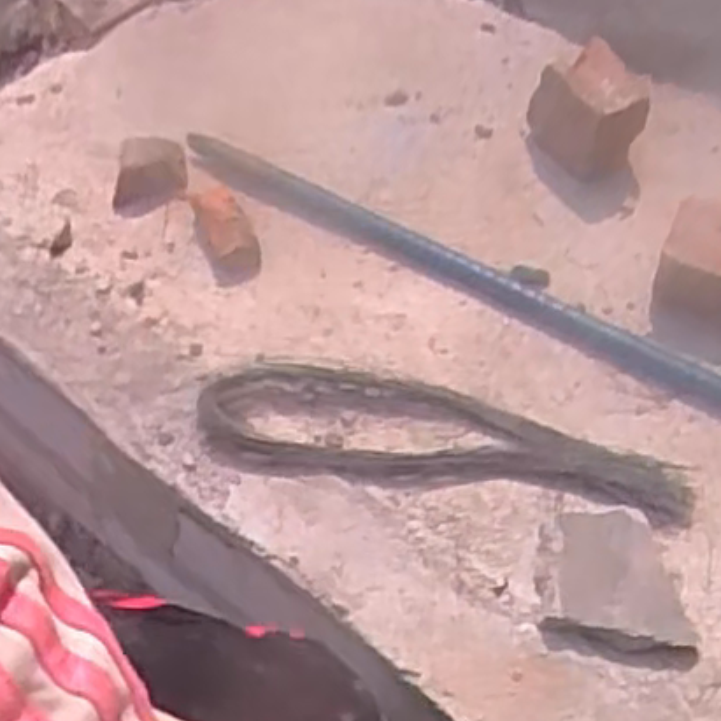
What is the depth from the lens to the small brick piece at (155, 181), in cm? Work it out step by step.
Opposite edges: (147, 136), (147, 212)
Physical span parallel to the image plane ≈ 7.7 cm
Span in the image = 212 - 136 = 76 px
Focal length ≈ 1170 px
Distance = focal length × physical span / span in the image = 1170 × 7.7 / 76 = 118.5 cm
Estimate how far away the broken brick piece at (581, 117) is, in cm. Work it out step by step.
Opposite edges: (542, 69), (629, 151)
Physical span parallel to the image plane ≈ 12.2 cm
Span in the image = √((629 - 542)² + (151 - 69)²) = 120 px
Distance = focal length × physical span / span in the image = 1170 × 12.2 / 120 = 119.0 cm
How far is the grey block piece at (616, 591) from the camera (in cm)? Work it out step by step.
Opposite edges: (535, 588), (679, 589)
Physical span parallel to the image plane ≈ 11.6 cm
Span in the image = √((679 - 535)² + (589 - 588)²) = 144 px
Distance = focal length × physical span / span in the image = 1170 × 11.6 / 144 = 94.2 cm
